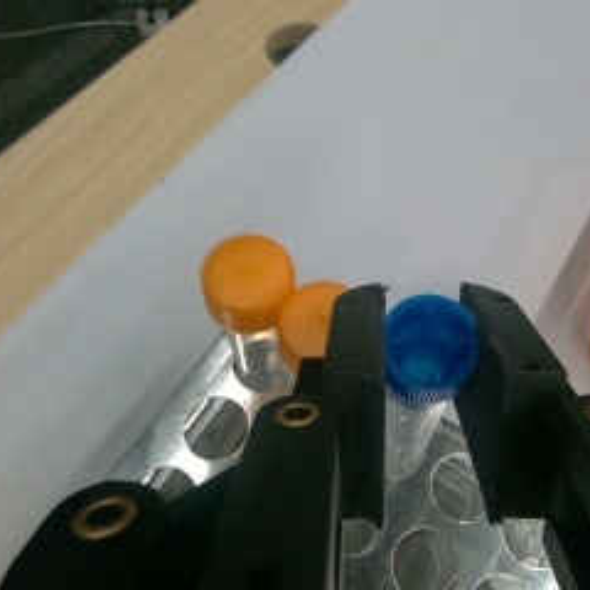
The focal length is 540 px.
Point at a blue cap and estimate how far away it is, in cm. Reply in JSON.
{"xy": [431, 325], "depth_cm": 9.4}
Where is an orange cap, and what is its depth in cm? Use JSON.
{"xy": [249, 271], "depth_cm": 11.7}
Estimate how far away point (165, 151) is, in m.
0.31
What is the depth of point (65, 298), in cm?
24.4
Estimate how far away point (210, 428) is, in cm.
15.4
